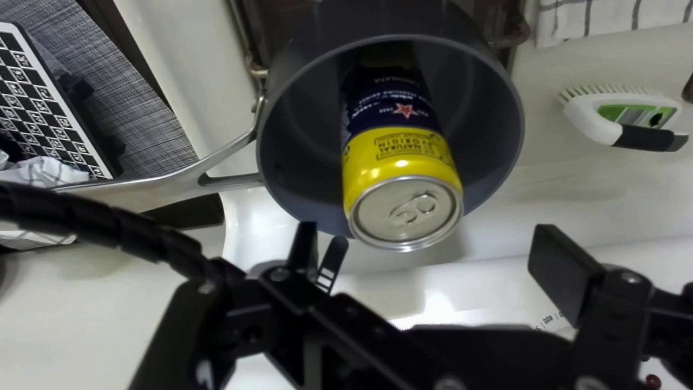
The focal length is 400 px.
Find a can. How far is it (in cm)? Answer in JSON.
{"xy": [400, 151], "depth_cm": 17.0}
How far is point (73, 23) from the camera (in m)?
0.447
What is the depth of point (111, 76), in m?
0.497
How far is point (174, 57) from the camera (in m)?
0.307
